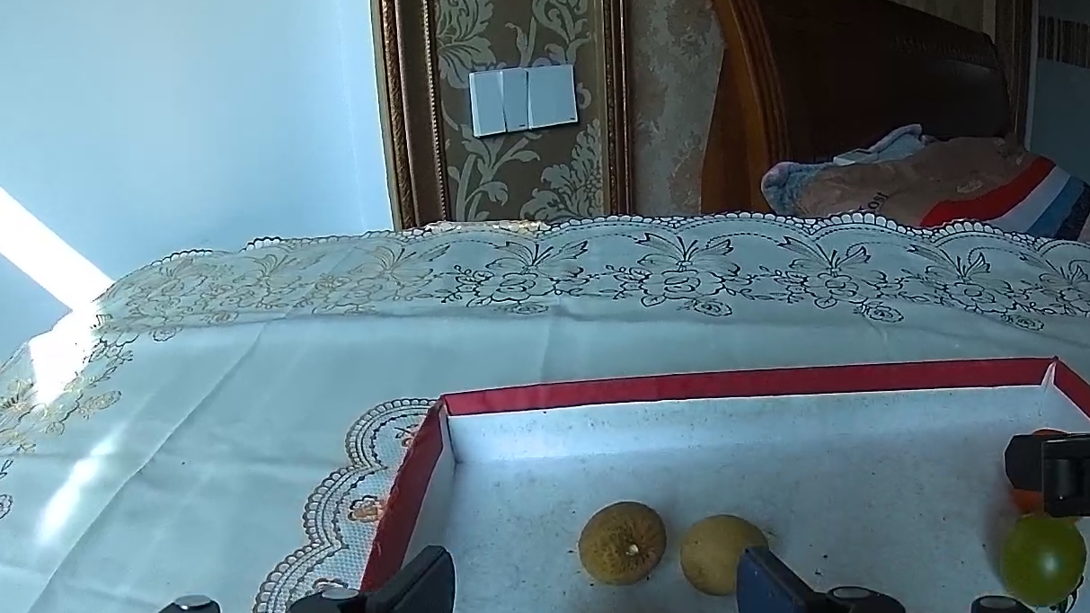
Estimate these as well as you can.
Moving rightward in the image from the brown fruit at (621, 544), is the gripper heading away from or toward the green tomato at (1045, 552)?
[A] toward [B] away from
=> [A] toward
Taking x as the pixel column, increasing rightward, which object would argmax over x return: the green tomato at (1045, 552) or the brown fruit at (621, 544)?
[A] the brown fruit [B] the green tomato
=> [B] the green tomato
